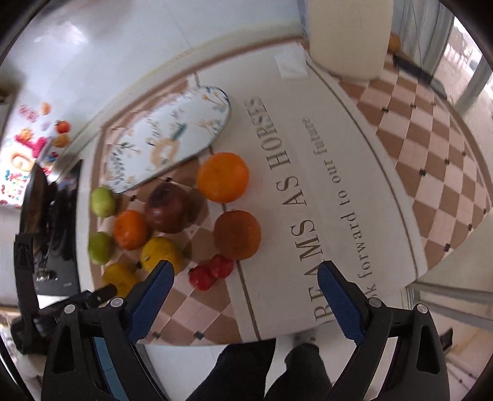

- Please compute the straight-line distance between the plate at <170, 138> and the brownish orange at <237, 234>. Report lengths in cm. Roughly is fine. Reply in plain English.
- About 22 centimeters apart.
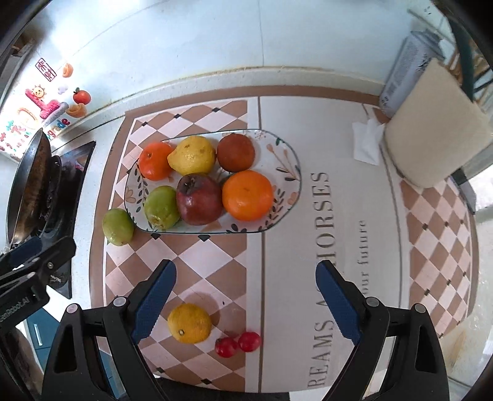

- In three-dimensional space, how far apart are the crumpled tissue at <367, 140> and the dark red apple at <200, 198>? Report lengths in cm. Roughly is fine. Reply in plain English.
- It's about 29 centimeters.
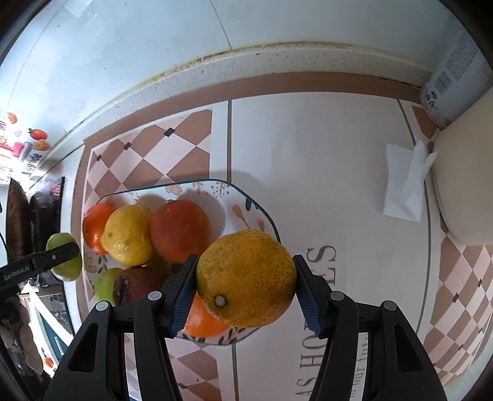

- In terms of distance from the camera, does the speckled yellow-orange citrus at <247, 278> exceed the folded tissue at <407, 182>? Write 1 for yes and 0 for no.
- 0
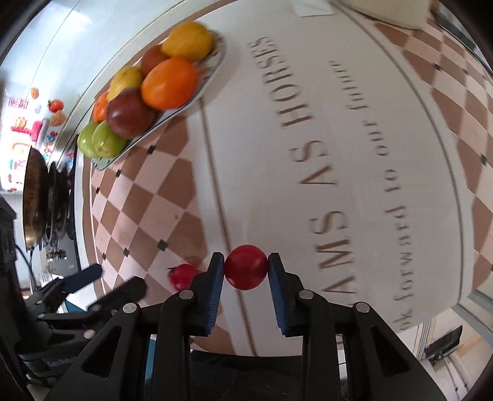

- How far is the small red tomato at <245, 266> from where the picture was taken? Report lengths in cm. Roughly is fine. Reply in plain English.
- Looks like 11 centimeters.
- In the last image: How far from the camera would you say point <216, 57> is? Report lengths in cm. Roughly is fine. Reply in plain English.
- About 17 centimeters.
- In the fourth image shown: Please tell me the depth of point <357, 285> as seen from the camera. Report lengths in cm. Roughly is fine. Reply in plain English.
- 13 centimeters.
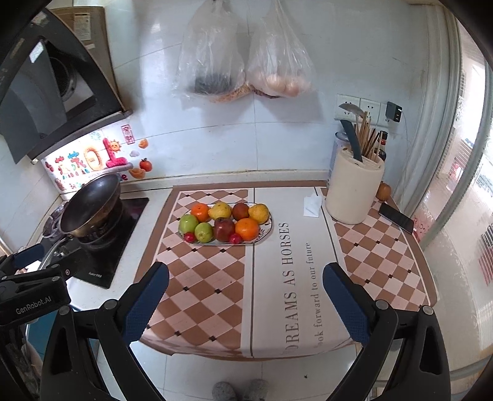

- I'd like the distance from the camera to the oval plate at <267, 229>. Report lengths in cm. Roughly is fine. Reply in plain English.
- Roughly 54 centimeters.
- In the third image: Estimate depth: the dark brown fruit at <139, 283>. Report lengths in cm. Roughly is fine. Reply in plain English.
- Looks like 14 centimeters.
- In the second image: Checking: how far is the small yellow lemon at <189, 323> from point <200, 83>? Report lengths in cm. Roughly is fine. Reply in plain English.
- Approximately 43 centimeters.
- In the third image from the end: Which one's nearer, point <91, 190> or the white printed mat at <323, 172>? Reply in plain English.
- The white printed mat at <323, 172>.
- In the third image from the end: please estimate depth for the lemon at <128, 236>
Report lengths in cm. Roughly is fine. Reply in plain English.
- That's 14 centimeters.
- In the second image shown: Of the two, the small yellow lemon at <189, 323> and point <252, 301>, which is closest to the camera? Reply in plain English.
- The small yellow lemon at <189, 323> is closest.
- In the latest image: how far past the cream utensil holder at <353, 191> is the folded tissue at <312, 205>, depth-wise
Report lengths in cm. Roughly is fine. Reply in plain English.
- Looks like 13 centimeters.
